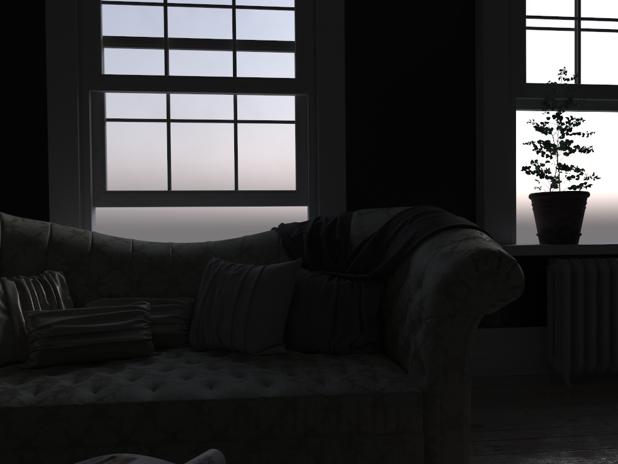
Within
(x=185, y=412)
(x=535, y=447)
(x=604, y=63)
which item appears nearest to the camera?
(x=185, y=412)

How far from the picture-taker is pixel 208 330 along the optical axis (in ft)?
8.28

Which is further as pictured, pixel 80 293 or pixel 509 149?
pixel 509 149

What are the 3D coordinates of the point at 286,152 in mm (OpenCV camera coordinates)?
(-145, -594, 3529)

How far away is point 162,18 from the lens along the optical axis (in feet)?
11.1

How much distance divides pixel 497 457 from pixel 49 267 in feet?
7.67

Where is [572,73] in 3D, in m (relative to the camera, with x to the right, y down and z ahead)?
(1.81, -1.16, 3.68)

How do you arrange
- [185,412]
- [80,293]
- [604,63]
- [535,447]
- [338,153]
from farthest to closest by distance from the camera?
1. [604,63]
2. [338,153]
3. [80,293]
4. [535,447]
5. [185,412]

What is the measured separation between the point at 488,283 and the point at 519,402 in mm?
1509

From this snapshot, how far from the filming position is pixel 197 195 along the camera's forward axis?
345cm

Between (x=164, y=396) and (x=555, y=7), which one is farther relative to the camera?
(x=555, y=7)

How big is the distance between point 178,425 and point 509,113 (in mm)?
2937

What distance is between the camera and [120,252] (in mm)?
2838

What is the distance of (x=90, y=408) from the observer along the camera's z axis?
1.86m

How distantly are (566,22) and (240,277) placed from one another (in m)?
2.89

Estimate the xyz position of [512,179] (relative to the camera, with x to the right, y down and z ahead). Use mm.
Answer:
(1376, -425, 3615)

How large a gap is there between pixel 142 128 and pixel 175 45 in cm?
57

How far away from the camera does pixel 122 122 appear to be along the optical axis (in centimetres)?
341

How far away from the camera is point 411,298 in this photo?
226cm

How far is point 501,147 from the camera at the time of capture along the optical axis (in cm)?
357

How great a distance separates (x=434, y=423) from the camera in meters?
1.97

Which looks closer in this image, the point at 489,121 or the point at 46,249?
the point at 46,249

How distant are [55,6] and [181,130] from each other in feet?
3.38
